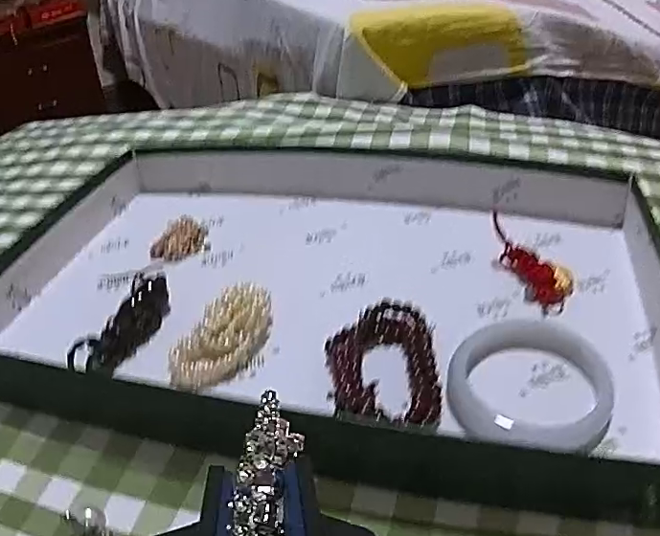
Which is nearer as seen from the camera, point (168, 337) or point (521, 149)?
point (168, 337)

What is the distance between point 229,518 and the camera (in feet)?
0.303

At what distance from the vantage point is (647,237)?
0.895 feet

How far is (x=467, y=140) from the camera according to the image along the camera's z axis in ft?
1.361

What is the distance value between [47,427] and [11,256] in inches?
4.40

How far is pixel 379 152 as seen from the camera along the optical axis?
0.350 meters

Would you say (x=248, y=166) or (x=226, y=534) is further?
(x=248, y=166)

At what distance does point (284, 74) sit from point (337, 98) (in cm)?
15.0

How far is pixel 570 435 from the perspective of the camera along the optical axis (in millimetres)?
196

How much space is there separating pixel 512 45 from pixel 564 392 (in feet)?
1.708

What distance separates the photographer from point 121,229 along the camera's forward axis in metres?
0.361

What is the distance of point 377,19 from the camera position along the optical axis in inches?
22.72

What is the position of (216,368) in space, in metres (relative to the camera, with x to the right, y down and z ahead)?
(-0.047, 0.041, 0.238)

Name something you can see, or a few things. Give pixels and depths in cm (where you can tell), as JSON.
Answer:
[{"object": "sparkly chain", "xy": [262, 492]}, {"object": "tray", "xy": [466, 478], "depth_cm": 17.6}]

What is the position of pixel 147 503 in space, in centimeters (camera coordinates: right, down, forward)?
(-6.4, 8.4, 19.0)

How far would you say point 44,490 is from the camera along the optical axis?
0.639 ft

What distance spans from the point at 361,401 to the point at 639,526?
0.379 feet

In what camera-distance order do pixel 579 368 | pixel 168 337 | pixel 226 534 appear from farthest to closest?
pixel 168 337
pixel 579 368
pixel 226 534
